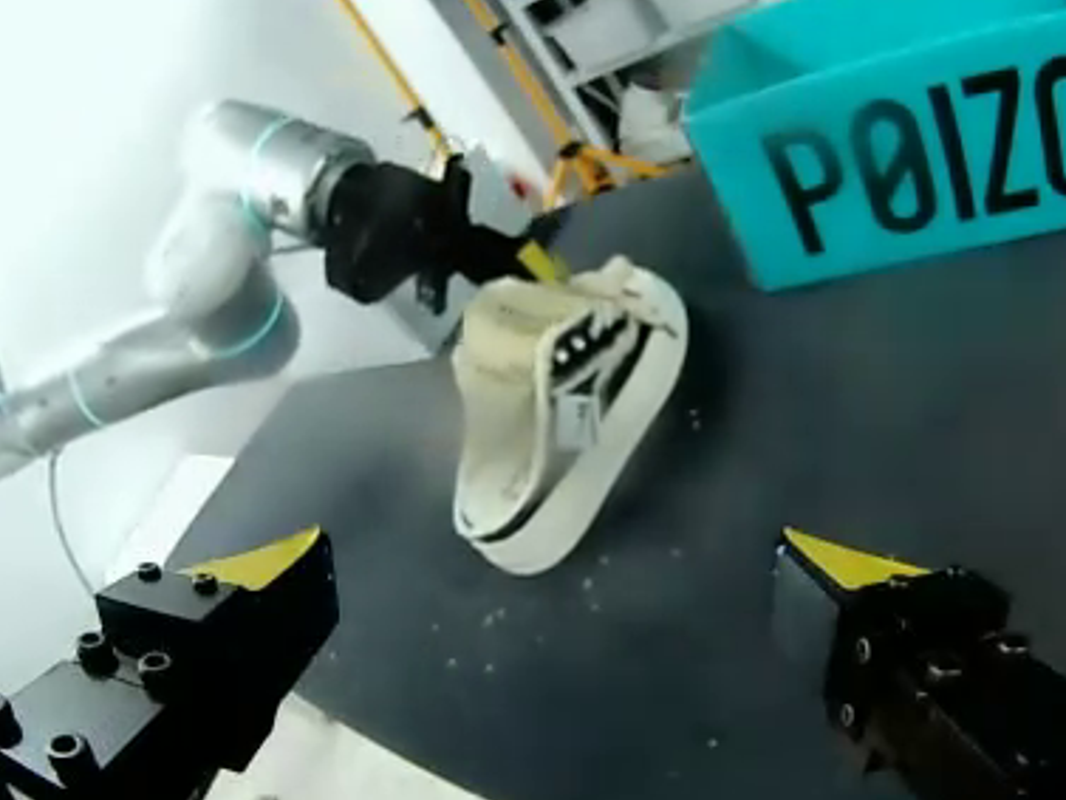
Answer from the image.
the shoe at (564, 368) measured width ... 13.8 centimeters
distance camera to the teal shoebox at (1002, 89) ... 26.7 centimeters
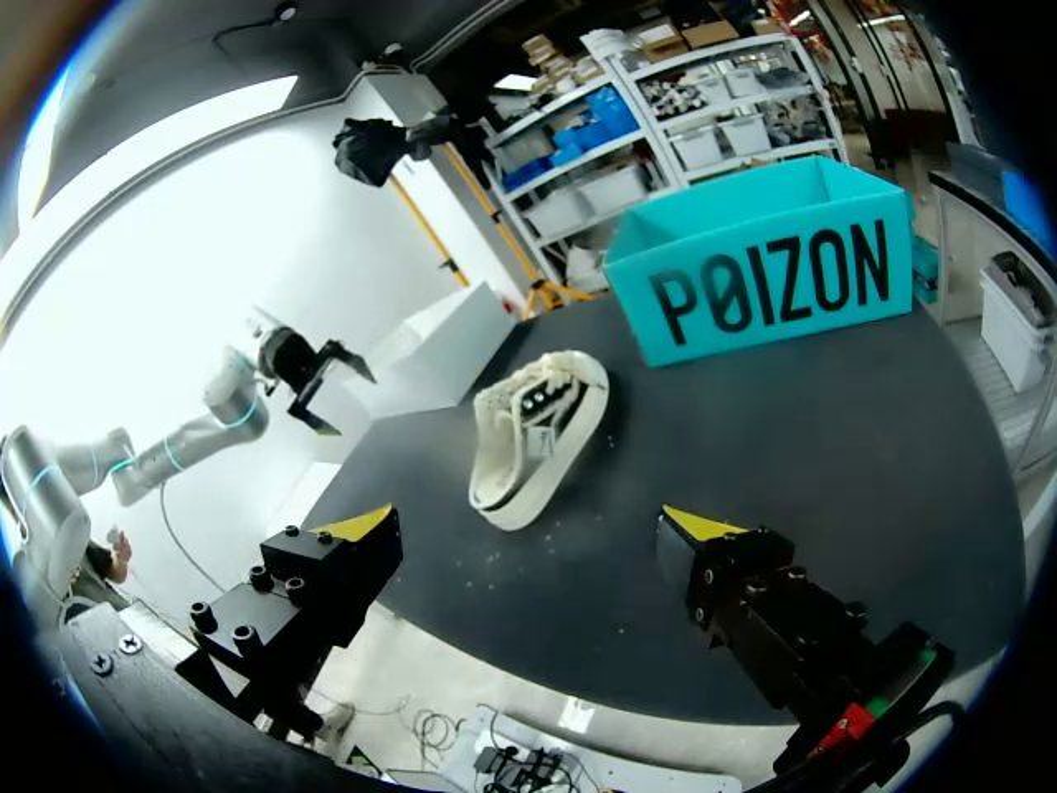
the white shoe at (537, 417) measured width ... 13.5 centimeters
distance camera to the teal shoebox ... 26.7 centimeters
